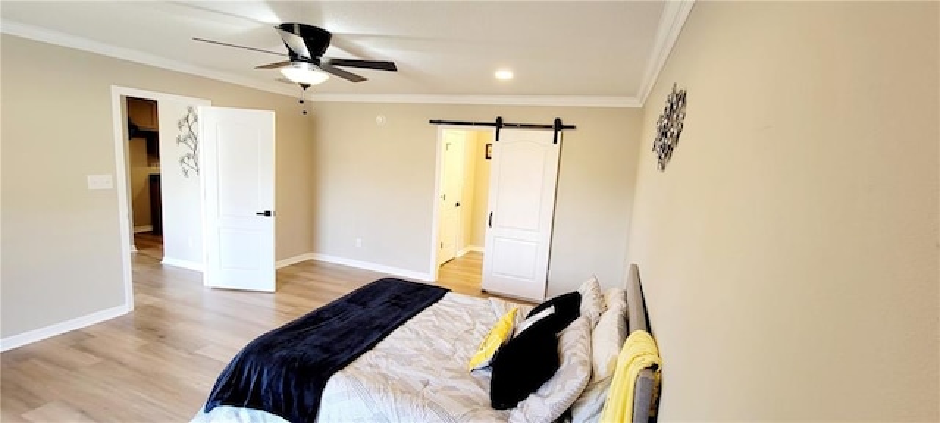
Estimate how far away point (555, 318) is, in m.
2.40
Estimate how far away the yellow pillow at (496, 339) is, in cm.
212.9
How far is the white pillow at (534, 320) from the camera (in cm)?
232.7
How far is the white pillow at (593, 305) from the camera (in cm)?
246.6
